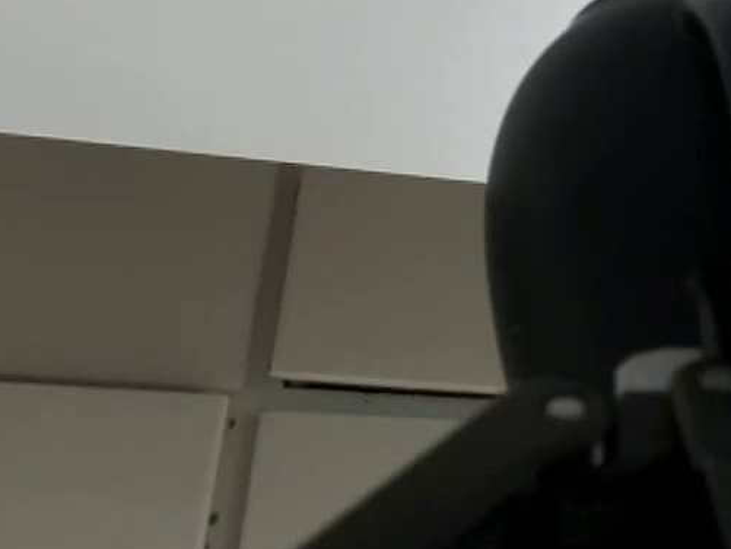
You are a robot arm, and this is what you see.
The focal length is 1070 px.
Operator: How far is the spot at pixel (253, 222) from the spot at pixel (334, 374) (meters)? Number only.
Robot: 0.121
Operator: is the spot at pixel (685, 64) nearer to camera compared to the spot at pixel (69, 508)
Robot: Yep
Operator: how far away is the spot at pixel (685, 64) from the spot at pixel (288, 205)
Answer in meters. Number only.
Robot: 0.640
Operator: How much distance separates the camera from the spot at pixel (253, 222) (meters)? Number only.
Robot: 0.780
Operator: Any idea how far the spot at pixel (578, 192) is from the spot at pixel (69, 508) (meters)? Number only.
Robot: 0.594
